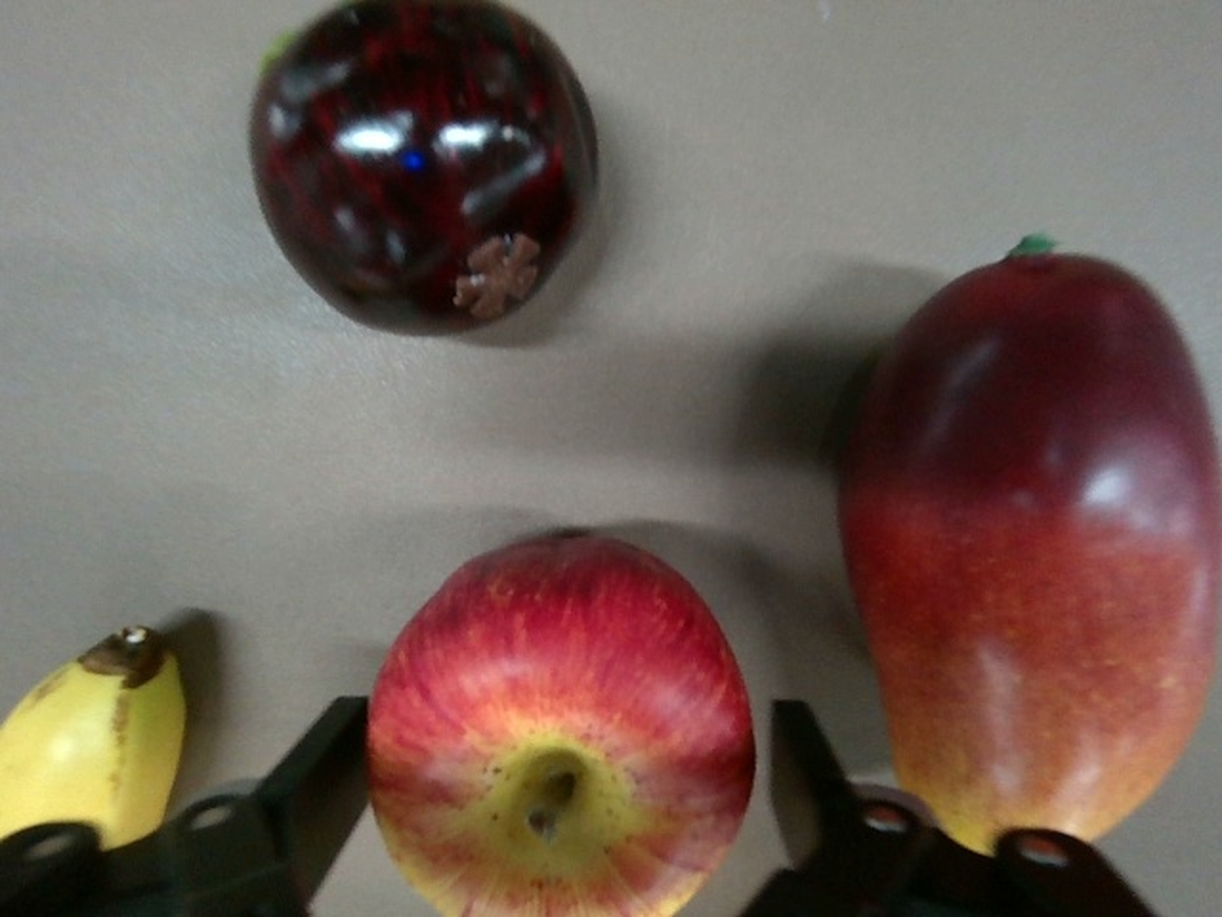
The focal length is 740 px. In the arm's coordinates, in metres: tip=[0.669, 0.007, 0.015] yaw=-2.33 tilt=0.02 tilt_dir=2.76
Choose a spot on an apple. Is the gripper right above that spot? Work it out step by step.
Apple: pixel (558, 726)
Spot straight below the gripper: (570, 746)
Error right in the picture ≈ 0.001 m
Error up in the picture ≈ 0.027 m
Picture right, in the arm's axes = (cos(yaw), sin(yaw)) = (cos(-2.33), sin(-2.33)) = (-0.688, -0.725)
Picture up, in the arm's axes = (-sin(yaw), cos(yaw)) = (0.725, -0.688)
Move = error right × picture right + error up × picture up = 0.001 × (-0.688, -0.725) + 0.027 × (0.725, -0.688) = (0.019, -0.019) m
New position = tip + move = (0.669, 0.007) + (0.019, -0.019) = (0.688, -0.012) m
Distance to move = √(0.019² + (-0.019)²) = 0.027 m
Lined up (within 0.02 m)? 0.027 ≥ 0.02, so no
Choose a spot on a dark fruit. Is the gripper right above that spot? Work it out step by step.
Dark fruit: pixel (422, 161)
Spot straight below the gripper: (570, 746)
Error right in the picture ≈ -0.019 m
Error up in the picture ≈ 0.116 m
Picture right, in the arm's axes = (cos(yaw), sin(yaw)) = (cos(-2.33), sin(-2.33)) = (-0.688, -0.725)
Picture up, in the arm's axes = (-sin(yaw), cos(yaw)) = (0.725, -0.688)
Move = error right × picture right + error up × picture up = -0.019 × (-0.688, -0.725) + 0.116 × (0.725, -0.688) = (0.097, -0.066) m
New position = tip + move = (0.669, 0.007) + (0.097, -0.066) = (0.766, -0.059) m
Distance to move = √(0.097² + (-0.066)²) = 0.117 m
Lined up (within 0.02 m)? 0.117 ≥ 0.02, so no
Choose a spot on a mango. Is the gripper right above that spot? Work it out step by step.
Mango: pixel (1032, 554)
Spot straight below the gripper: (570, 746)
Error right in the picture ≈ 0.078 m
Error up in the picture ≈ 0.051 m
Picture right, in the arm's axes = (cos(yaw), sin(yaw)) = (cos(-2.33), sin(-2.33)) = (-0.688, -0.725)
Picture up, in the arm's axes = (-sin(yaw), cos(yaw)) = (0.725, -0.688)
Move = error right × picture right + error up × picture up = 0.078 × (-0.688, -0.725) + 0.051 × (0.725, -0.688) = (-0.017, -0.092) m
New position = tip + move = (0.669, 0.007) + (-0.017, -0.092) = (0.652, -0.085) m
Distance to move = √((-0.017)² + (-0.092)²) = 0.094 m
Lined up (within 0.02 m)? 0.094 ≥ 0.02, so no
